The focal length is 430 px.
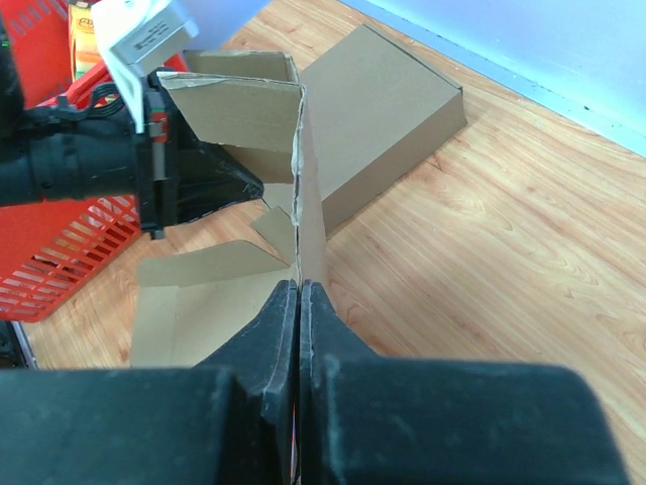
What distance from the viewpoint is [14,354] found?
578 millimetres

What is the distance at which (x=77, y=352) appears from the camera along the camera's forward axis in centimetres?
56.8

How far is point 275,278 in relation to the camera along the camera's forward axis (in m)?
0.534

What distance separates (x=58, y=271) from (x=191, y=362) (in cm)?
22.4

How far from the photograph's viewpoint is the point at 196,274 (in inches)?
21.73

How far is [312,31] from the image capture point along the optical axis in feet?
2.287

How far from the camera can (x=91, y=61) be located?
1.700ft

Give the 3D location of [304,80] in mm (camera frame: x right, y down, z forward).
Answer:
(-25, -215, 571)

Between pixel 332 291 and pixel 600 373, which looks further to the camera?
pixel 332 291

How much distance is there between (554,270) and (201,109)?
0.405 metres

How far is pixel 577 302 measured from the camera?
0.435 meters

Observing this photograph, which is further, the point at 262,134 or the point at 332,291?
the point at 332,291

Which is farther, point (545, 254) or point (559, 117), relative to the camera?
point (559, 117)

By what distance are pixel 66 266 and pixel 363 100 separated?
44.4 cm

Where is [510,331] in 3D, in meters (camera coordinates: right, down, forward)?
(0.185, 0.089, 0.440)

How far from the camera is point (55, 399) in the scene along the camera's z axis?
1.24 inches

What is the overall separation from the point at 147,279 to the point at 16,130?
37.2cm
